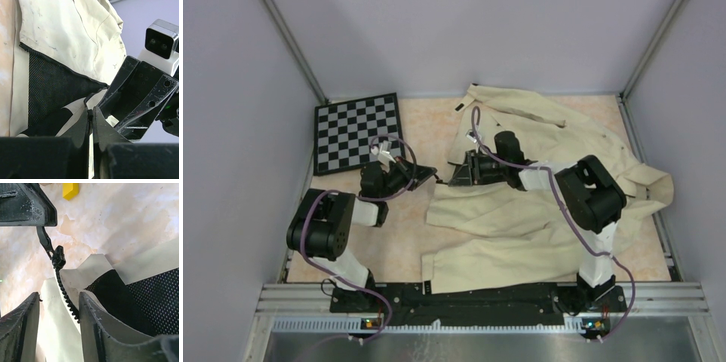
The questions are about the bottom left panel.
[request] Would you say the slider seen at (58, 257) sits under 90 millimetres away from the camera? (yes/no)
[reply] no
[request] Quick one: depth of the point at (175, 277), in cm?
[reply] 18.2
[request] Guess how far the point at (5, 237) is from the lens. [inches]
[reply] 18.4
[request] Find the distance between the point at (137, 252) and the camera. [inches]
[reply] 8.3
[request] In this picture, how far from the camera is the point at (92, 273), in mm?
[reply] 210
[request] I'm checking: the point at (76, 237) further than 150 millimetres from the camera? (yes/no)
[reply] yes
